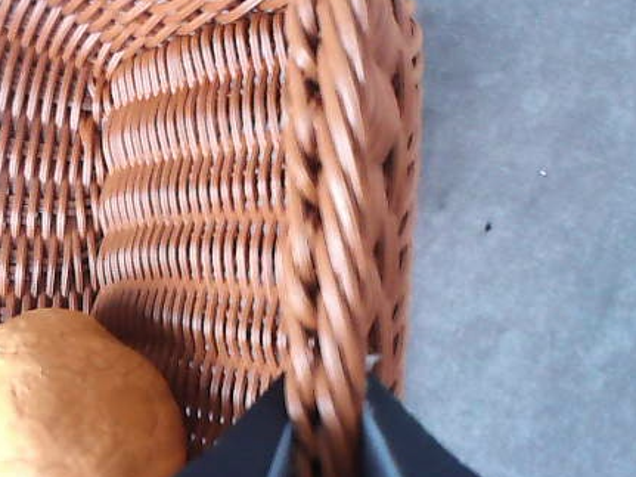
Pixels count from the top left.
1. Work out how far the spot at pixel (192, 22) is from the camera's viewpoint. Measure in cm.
Around 22.8 centimeters.
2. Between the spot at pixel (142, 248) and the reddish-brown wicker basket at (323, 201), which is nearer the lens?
The reddish-brown wicker basket at (323, 201).
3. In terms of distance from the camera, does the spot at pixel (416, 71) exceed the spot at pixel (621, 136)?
Nope.
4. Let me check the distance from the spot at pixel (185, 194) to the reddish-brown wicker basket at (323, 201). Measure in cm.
Around 11.9 centimeters.
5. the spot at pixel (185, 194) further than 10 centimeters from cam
Yep.
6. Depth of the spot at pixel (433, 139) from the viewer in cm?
Around 31.3 centimeters.
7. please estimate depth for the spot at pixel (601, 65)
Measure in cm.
Around 28.3 centimeters.
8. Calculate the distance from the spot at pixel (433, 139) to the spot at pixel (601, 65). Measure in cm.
Around 7.7 centimeters.
